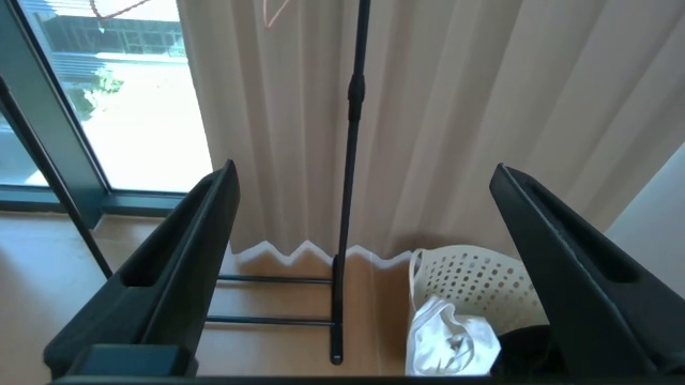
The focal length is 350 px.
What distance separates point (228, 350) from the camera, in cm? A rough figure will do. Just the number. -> 111
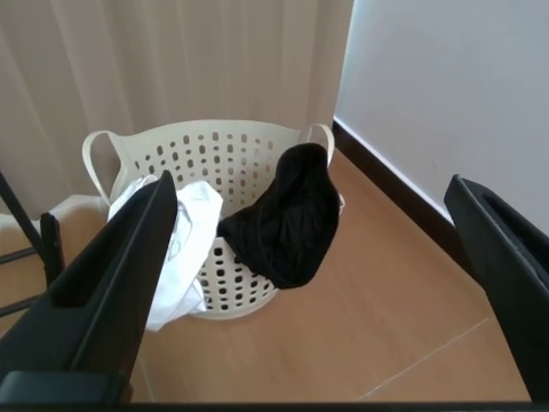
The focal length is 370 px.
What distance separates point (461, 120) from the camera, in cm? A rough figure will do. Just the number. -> 88
